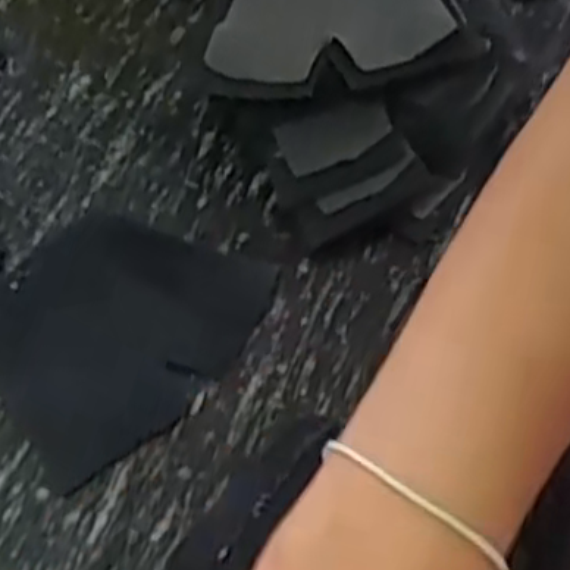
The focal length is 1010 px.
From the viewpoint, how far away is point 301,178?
0.358m

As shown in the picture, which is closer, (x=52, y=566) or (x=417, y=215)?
(x=52, y=566)

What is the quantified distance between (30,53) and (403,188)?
0.163 meters

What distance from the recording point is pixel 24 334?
1.097ft

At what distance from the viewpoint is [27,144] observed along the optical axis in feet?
1.267

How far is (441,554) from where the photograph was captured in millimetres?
219

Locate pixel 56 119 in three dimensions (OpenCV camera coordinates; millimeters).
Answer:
(-87, -63, 392)

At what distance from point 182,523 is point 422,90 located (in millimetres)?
170

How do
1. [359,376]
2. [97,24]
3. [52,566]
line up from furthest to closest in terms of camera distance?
[97,24]
[359,376]
[52,566]

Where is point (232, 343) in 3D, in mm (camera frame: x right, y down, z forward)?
(-17, 19, 336)

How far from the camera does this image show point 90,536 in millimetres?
299

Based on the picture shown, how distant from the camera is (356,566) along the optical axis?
0.721ft

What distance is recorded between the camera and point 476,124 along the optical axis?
0.371m

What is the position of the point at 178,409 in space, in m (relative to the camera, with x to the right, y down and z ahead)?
(-0.034, 0.040, 0.321)

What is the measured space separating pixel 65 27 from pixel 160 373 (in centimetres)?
17.0

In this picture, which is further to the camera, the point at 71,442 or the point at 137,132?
the point at 137,132

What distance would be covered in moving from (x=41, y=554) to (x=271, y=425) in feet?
0.263

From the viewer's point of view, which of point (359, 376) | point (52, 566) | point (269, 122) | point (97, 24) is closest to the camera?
point (52, 566)

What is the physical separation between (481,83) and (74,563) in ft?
0.708

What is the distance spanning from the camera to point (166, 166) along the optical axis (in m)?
0.375

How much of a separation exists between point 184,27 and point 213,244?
107 mm

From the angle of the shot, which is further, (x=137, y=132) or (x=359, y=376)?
(x=137, y=132)

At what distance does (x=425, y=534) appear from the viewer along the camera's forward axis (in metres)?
0.219
